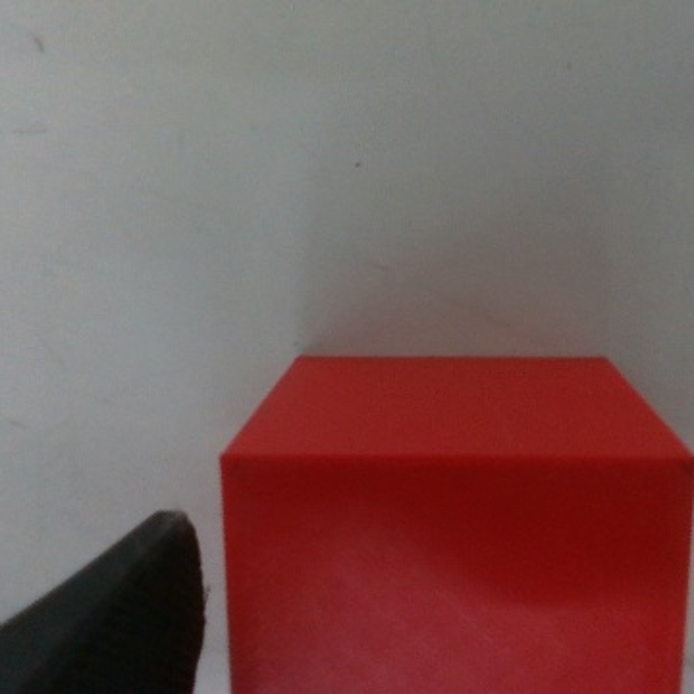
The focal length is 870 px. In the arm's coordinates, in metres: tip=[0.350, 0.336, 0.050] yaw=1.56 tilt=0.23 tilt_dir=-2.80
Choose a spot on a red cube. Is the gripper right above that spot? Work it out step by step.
Red cube: at (459, 531)
Where the gripper would land: (463, 577)
Offset right in the picture ≈ 0.000 m
Offset up in the picture ≈ 0.013 m
Picture right, in the arm's axes = (cos(yaw), sin(yaw)) = (cos(1.56), sin(1.56)) = (0.011, 1.000)
Picture up, in the arm's axes = (-sin(yaw), cos(yaw)) = (-1.000, 0.011)
Move = offset right * picture right + offset up * picture up = 0.000 * (0.011, 1.000) + 0.013 * (-1.000, 0.011) = (-0.013, 0.000) m
New position = tip + move = (0.350, 0.336) + (-0.013, 0.000) = (0.337, 0.336) m
Length of the move = sqrt((-0.013)^2 + 0.000^2) = 0.013 m
Lined up (within 0.02 m)? 0.013 < 0.02, so yes
